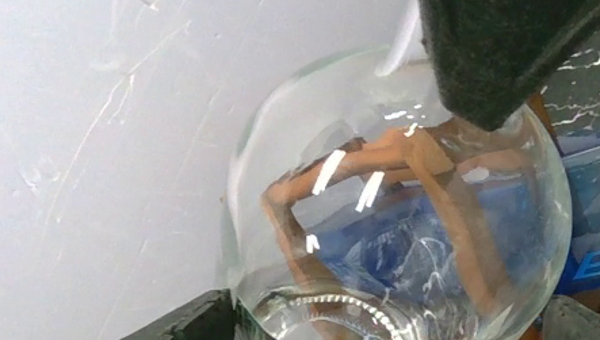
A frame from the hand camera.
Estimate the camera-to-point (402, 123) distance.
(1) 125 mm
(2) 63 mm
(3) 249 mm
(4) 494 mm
(1)
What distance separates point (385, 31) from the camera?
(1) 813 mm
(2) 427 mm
(2)
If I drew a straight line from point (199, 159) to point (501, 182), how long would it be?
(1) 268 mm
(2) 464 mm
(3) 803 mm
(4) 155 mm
(1)
